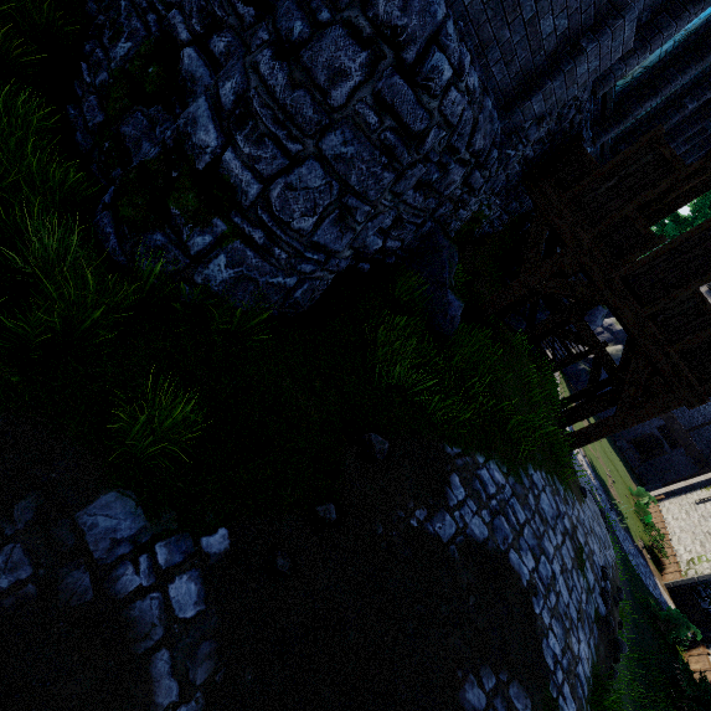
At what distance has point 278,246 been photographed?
4.50 m

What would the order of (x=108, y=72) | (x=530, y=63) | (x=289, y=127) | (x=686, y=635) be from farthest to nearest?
1. (x=686, y=635)
2. (x=530, y=63)
3. (x=108, y=72)
4. (x=289, y=127)

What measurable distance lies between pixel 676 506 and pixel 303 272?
4047cm

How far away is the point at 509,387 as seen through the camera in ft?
26.6

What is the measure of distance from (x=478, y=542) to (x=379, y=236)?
4.64 meters

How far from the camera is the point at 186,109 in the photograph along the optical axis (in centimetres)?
445

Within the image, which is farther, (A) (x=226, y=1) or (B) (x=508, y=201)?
(B) (x=508, y=201)

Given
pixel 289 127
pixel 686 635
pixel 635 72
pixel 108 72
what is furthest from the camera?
pixel 686 635

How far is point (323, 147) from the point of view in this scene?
4026 mm

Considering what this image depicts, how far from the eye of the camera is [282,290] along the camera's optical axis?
4.86 meters

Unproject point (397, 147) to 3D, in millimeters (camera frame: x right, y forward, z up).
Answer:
(457, 4264, 2269)

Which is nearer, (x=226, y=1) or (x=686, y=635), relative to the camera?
(x=226, y=1)

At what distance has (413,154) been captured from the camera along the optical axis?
4.51 metres

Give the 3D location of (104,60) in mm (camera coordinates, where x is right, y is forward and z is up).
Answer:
(-3579, 5583, 4222)

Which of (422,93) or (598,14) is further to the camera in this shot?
(598,14)

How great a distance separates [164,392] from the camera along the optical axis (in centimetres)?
363

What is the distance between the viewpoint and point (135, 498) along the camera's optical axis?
3363 mm

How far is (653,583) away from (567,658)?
2416 cm

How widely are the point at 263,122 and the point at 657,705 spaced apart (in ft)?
69.3

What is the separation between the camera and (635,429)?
41792 millimetres

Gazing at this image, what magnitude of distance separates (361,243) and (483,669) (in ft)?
16.6

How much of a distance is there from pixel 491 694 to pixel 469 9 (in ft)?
24.9

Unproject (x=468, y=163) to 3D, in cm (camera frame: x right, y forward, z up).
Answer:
(181, 631, 310)
